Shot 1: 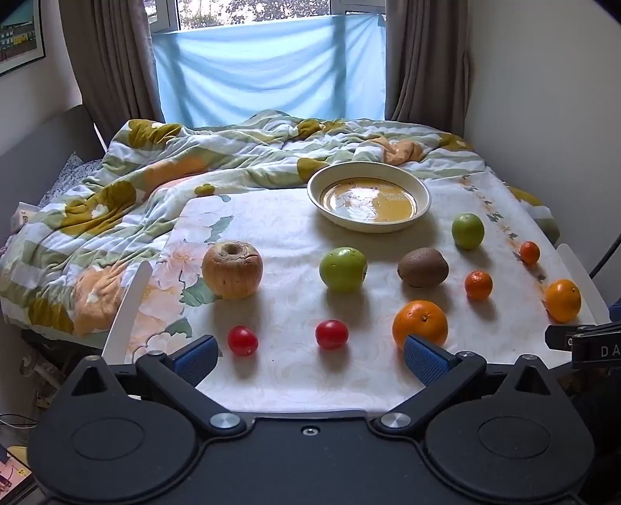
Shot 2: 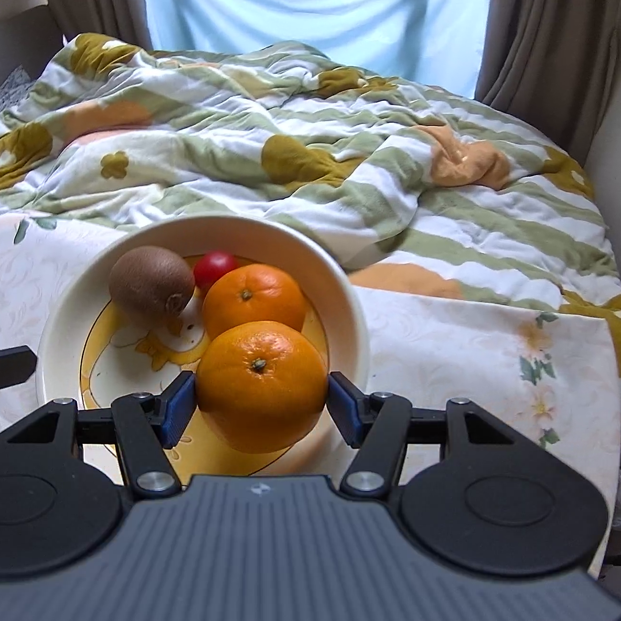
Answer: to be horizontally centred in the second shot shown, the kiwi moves right.
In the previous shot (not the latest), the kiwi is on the right.
